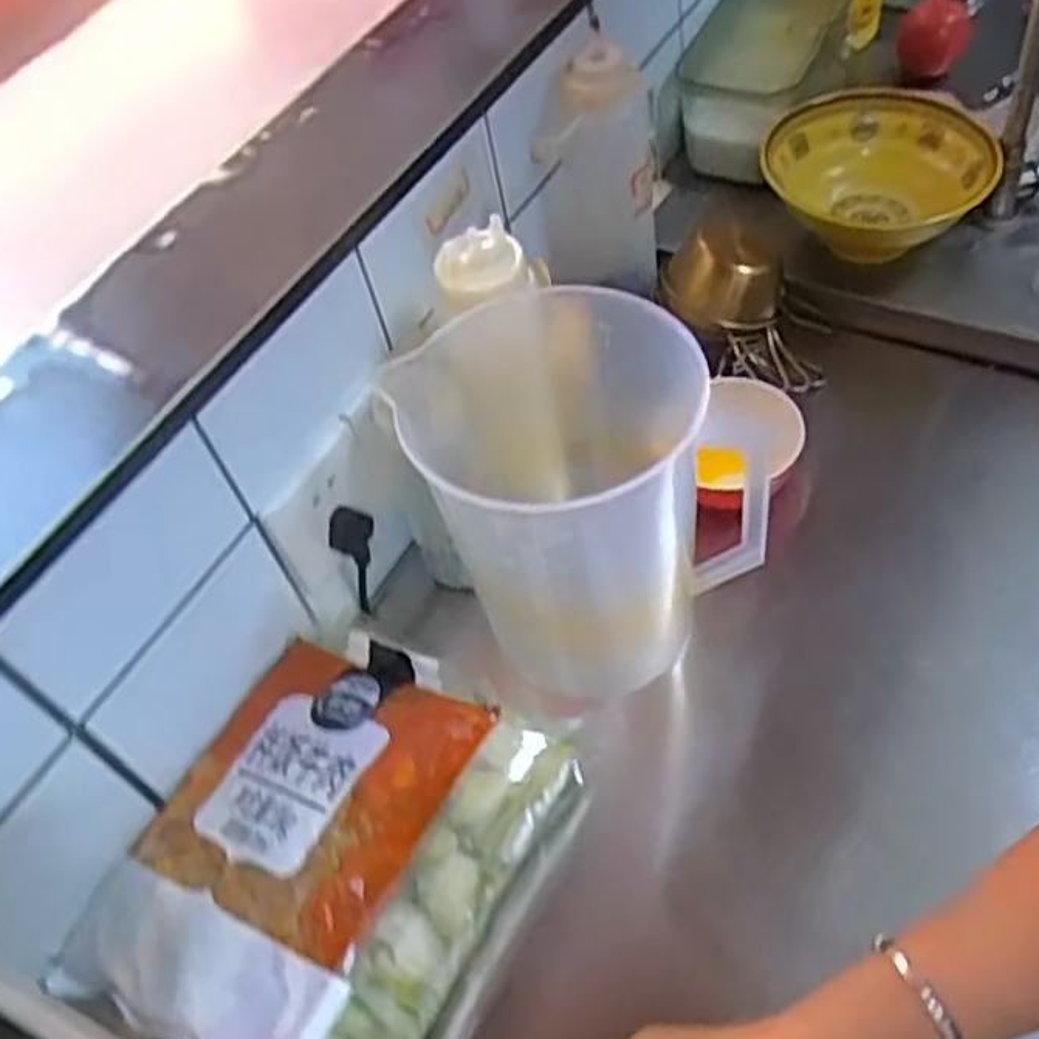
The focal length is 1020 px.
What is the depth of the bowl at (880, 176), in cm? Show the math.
Edge pixels: (761, 171), (1003, 171)
True size: about 20.4 cm
Apparent size = 1003 - 761 = 242 px
Distance = focal length * true size / apparent size = 1020 * 20.4 / 242 = 86.0 cm
